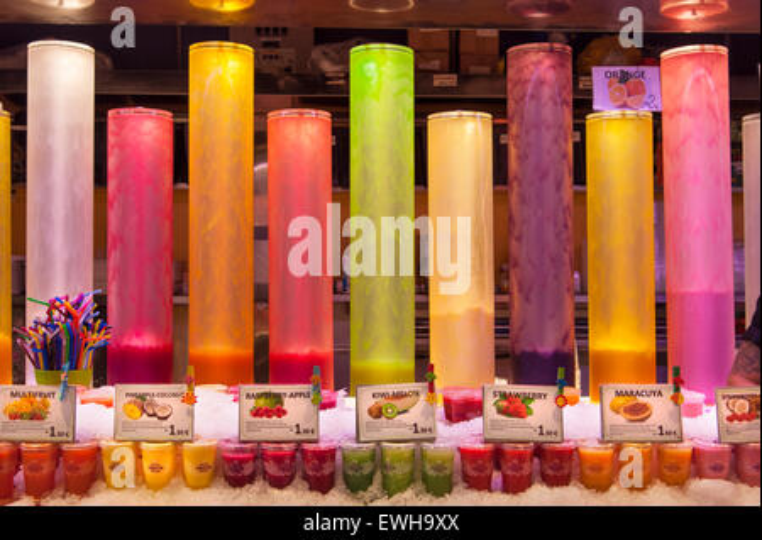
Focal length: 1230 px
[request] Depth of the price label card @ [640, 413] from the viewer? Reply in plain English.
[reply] The price label card @ [640, 413] lies at roughly 2329 mm from the camera.
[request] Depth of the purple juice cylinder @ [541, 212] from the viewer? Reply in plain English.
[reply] The purple juice cylinder @ [541, 212] lies at roughly 2501 mm from the camera.
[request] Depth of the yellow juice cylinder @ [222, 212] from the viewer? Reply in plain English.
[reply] The yellow juice cylinder @ [222, 212] lies at roughly 2592 mm from the camera.
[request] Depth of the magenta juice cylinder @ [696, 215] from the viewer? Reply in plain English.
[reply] The magenta juice cylinder @ [696, 215] lies at roughly 2491 mm from the camera.
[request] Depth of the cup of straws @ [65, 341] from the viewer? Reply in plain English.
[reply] The cup of straws @ [65, 341] lies at roughly 2518 mm from the camera.
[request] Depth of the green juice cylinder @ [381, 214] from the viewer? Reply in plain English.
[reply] The green juice cylinder @ [381, 214] lies at roughly 2515 mm from the camera.
